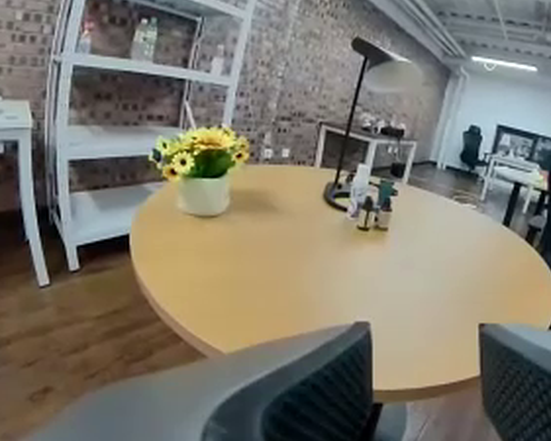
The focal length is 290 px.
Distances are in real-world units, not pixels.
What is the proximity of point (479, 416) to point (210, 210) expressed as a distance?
1.241 m

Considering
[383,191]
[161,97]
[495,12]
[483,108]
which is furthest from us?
[483,108]

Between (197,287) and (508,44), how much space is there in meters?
5.407

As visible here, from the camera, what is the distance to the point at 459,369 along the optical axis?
30.8 cm

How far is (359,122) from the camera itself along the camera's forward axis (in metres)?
3.841

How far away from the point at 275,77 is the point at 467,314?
285.6 cm

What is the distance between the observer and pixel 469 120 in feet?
14.326

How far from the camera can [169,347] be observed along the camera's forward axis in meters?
1.318

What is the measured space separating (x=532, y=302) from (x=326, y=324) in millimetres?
391

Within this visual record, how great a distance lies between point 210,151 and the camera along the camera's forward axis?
637mm

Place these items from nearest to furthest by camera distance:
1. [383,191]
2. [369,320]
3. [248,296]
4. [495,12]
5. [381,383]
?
[381,383]
[369,320]
[248,296]
[383,191]
[495,12]

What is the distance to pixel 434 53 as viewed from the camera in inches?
166.97

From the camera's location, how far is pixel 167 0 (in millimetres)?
1713

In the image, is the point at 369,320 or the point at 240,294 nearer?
the point at 369,320

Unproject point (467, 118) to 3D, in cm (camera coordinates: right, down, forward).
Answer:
(336.3, -186.5, 437.0)

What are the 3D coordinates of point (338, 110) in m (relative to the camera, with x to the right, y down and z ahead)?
(0.705, -1.357, 3.511)

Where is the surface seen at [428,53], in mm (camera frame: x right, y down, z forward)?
(2528, -3054, 4322)

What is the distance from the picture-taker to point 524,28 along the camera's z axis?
2591mm

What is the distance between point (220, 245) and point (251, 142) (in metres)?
2.494

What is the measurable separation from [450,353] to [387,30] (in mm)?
4358

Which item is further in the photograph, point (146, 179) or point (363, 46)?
point (146, 179)

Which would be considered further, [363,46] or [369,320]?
[363,46]

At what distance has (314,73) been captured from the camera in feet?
9.993
